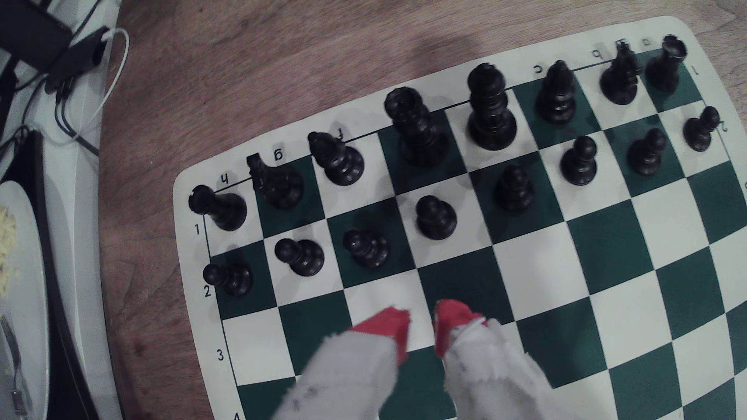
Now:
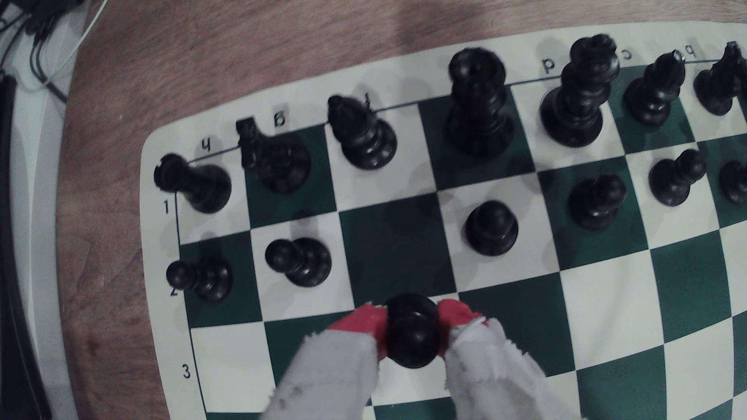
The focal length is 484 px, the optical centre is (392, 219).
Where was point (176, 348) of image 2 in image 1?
[211, 337]
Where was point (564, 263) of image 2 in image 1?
[495, 238]
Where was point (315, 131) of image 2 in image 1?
[304, 161]
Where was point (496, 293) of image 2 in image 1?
[445, 265]
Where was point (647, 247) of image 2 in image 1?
[563, 220]
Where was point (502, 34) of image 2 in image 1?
[438, 69]
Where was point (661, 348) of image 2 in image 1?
[587, 299]
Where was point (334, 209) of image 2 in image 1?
[323, 217]
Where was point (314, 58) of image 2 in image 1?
[299, 106]
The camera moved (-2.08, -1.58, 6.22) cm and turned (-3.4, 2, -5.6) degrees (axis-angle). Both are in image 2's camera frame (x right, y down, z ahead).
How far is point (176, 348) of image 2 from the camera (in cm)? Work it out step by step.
In image 1: (211, 337)
Lens distortion: too large to triangulate
Depth ≈ 18.3 cm
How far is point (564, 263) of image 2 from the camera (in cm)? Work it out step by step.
In image 1: (495, 238)
Lens distortion: too large to triangulate
Depth ≈ 16.1 cm
